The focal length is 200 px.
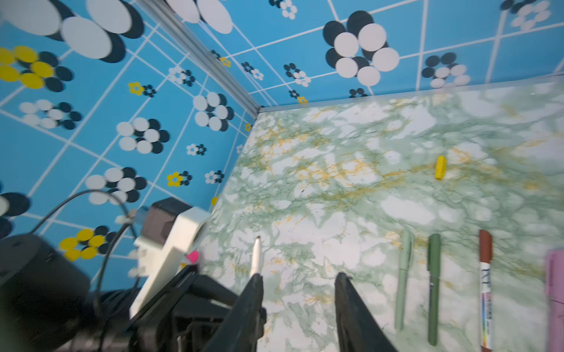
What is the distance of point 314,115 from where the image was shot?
58.5 cm

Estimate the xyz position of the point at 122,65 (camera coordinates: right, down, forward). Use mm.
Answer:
(-446, -251, 497)

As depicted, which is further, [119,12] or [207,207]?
[207,207]

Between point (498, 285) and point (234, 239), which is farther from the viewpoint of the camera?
point (234, 239)

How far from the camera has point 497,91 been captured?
35.3cm

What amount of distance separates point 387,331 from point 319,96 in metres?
0.551

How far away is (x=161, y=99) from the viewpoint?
56.9cm

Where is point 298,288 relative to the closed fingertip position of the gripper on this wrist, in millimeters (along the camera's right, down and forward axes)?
(1, 171, 300)

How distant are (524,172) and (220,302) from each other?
441 millimetres

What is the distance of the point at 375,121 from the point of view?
0.463 meters

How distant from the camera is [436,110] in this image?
0.398 metres

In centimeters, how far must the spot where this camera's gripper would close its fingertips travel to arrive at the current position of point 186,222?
12.2

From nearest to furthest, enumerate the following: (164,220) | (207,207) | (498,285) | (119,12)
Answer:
(164,220) → (498,285) → (119,12) → (207,207)

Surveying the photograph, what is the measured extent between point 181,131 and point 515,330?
796mm

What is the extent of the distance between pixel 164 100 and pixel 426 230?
28.03 inches

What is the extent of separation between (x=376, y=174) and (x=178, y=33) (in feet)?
2.148

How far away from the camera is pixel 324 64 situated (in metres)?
0.510

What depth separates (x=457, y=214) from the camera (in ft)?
1.019

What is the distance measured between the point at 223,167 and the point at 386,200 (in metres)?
0.589

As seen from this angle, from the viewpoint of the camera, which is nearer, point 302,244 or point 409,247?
point 409,247

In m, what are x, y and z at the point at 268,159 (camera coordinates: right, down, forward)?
(-0.092, -0.034, 0.613)

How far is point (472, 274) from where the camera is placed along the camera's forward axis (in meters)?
0.274

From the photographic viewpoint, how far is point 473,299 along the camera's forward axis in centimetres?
26.4

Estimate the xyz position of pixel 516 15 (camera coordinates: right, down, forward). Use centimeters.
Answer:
(32.7, -22.0, 29.3)

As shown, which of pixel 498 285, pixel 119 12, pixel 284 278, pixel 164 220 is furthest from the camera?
pixel 119 12

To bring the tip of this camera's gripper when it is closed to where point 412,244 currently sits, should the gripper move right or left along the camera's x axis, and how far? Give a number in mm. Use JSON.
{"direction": "right", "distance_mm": 186}

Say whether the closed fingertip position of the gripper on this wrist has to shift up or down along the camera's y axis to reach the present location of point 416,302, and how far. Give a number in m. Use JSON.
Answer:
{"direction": "down", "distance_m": 0.134}
